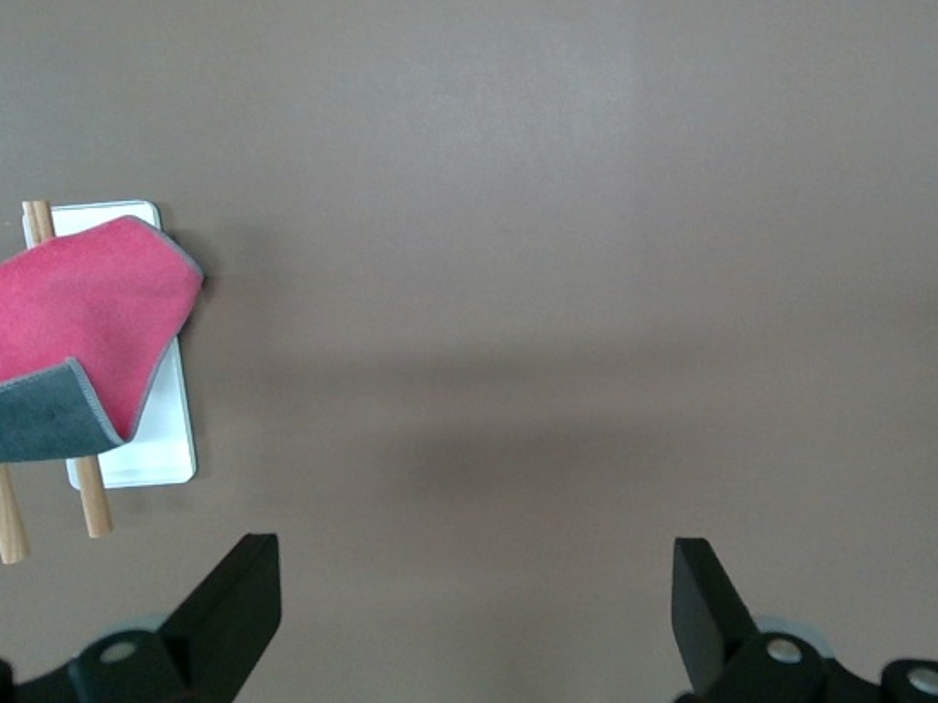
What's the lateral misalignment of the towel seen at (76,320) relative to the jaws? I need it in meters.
0.298 to the left
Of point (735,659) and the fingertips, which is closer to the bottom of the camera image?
point (735,659)
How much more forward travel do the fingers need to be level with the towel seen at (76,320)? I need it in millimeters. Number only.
294
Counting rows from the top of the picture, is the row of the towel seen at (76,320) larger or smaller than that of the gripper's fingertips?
smaller
